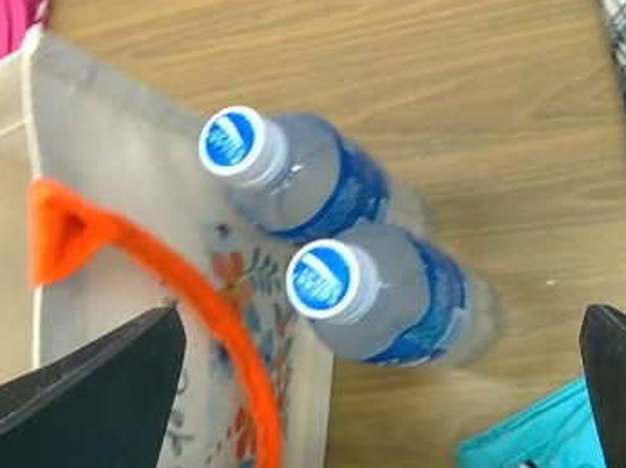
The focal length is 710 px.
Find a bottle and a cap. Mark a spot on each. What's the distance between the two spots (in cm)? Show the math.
Bottle: pixel (388, 300), depth ≈ 28.6 cm
Cap: pixel (243, 147), depth ≈ 28.8 cm
Gap in the image plane ≈ 8.5 cm
Depth gap = 28.8 − 28.6 = 0.2 cm
Distance = √(gap in the image plane² + depth gap²) = √(8.5² + 0.2²) = 8.5 cm
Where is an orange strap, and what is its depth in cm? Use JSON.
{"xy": [69, 232], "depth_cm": 25.0}
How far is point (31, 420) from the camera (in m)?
0.09
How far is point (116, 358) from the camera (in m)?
0.12
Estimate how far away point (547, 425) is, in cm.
41.4
